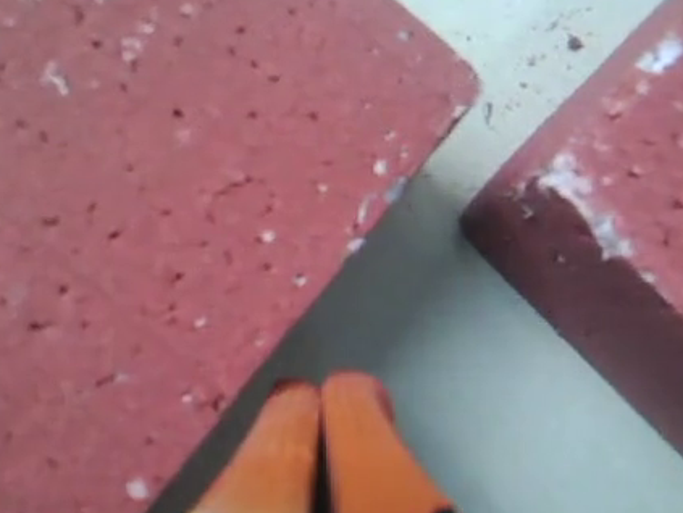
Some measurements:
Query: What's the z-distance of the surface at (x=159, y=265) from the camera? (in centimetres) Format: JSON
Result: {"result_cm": 10}
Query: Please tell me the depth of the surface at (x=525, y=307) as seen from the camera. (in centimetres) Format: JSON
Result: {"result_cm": 16}
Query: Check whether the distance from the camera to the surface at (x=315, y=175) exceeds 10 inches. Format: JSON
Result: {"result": false}
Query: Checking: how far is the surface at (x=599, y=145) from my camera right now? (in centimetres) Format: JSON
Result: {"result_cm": 12}
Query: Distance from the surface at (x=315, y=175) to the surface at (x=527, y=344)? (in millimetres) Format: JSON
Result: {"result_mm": 76}
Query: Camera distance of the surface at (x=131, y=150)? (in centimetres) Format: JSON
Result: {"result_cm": 10}
